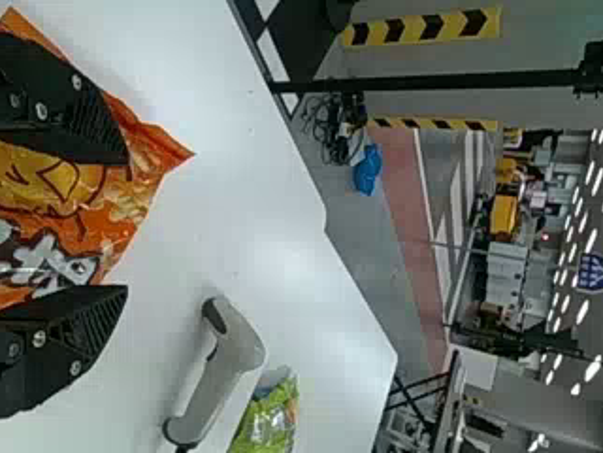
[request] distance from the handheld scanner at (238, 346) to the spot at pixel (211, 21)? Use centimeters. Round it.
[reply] My estimate is 35cm.
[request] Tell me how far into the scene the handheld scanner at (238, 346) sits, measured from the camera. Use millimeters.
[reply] Looks like 454mm.
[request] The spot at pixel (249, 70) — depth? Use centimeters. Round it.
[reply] Approximately 49cm.
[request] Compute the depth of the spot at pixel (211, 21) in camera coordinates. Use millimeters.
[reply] That's 420mm.
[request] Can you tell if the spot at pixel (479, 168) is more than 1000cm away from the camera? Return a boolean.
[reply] False
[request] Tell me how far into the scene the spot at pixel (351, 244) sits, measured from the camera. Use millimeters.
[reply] 2972mm from the camera.
